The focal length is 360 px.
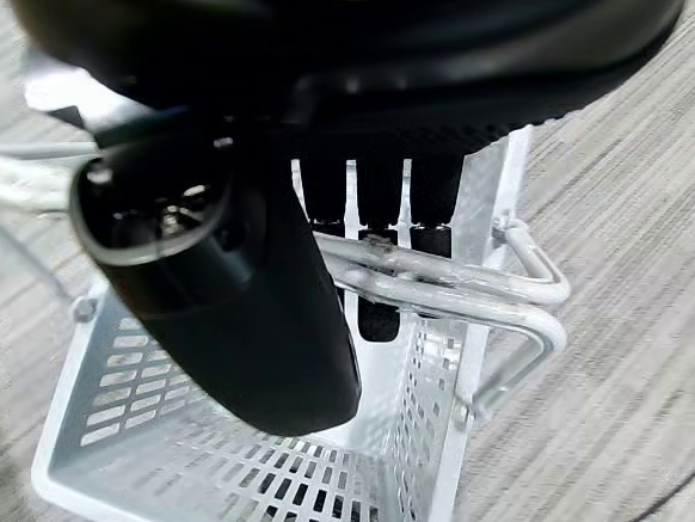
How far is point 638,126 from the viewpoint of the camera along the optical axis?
0.766 meters

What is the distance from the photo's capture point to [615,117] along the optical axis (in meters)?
0.786

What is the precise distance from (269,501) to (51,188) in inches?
9.59

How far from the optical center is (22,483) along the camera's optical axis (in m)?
0.609

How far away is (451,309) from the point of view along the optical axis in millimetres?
105

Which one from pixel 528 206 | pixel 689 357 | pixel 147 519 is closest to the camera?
pixel 147 519

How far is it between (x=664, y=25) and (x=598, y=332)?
2.181 feet

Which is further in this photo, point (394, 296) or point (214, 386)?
point (394, 296)

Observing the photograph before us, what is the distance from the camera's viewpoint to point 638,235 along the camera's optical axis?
25.60 inches

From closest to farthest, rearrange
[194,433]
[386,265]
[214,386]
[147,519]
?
[214,386], [386,265], [147,519], [194,433]

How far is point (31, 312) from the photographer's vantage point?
0.768 m

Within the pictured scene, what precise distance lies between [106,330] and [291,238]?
0.264m

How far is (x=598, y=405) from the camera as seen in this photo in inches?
21.26

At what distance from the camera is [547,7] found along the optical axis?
43mm

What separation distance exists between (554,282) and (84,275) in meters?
0.931

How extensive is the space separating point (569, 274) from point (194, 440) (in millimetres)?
630

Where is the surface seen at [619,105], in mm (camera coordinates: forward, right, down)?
(801, 604, -345)

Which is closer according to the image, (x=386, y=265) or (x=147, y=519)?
(x=386, y=265)

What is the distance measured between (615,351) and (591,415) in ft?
0.363

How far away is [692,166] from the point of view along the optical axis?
27.60 inches

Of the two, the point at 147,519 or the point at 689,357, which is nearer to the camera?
the point at 147,519

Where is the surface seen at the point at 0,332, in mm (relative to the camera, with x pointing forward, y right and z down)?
(755, -718, 149)

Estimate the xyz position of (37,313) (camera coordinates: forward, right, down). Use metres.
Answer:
(0.764, -0.646, 0.110)
